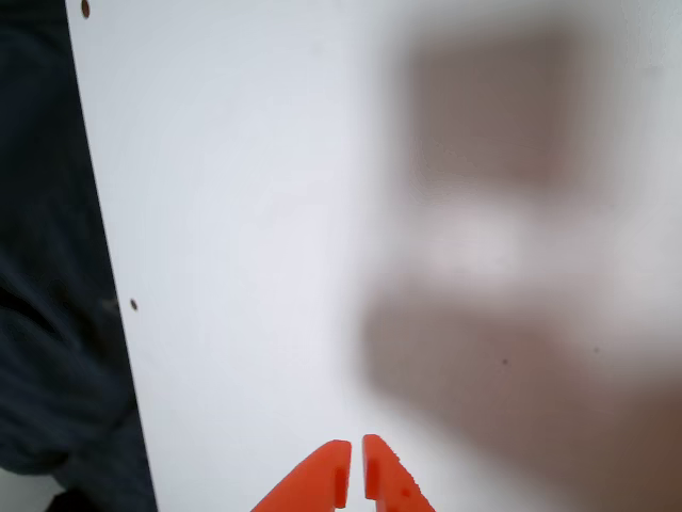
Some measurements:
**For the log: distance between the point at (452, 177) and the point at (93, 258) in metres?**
0.343 m

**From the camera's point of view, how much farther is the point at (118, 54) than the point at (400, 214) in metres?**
0.048 m

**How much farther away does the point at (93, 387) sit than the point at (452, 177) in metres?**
0.298 m

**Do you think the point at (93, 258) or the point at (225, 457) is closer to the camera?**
The point at (225, 457)

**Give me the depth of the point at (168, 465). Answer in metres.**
0.290 m

